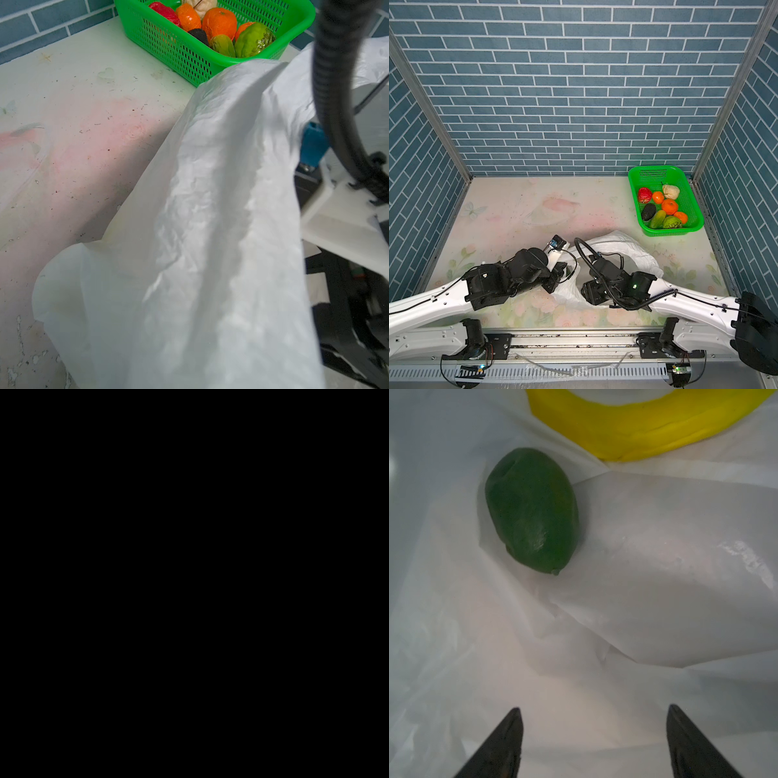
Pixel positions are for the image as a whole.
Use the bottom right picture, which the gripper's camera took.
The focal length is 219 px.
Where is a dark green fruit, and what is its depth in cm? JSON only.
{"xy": [532, 510], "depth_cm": 14.2}
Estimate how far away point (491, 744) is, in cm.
7.2
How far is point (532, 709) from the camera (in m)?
0.197
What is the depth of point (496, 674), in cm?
21.4
